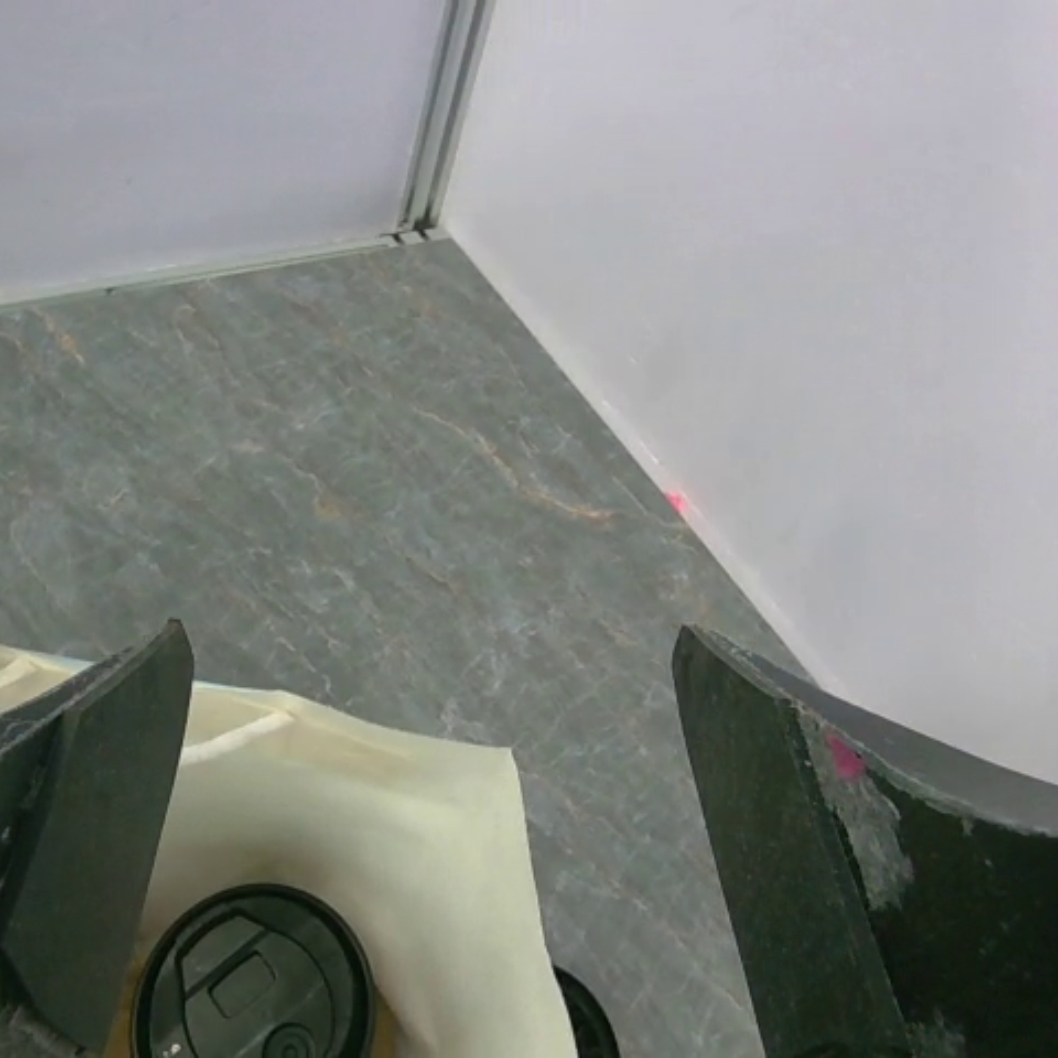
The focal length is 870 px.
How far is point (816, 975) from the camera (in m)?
0.095
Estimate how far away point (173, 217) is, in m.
0.754
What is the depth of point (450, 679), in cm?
55.5
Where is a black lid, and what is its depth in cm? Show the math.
Pixel: (258, 975)
Endpoints: (146, 970), (369, 970)
Size in the image = 369 − 146 = 223 px
Actual size ≈ 8.0 cm
Depth = focal length × actual size ÷ size in the image = 870 × 8.0 ÷ 223 = 31.2 cm
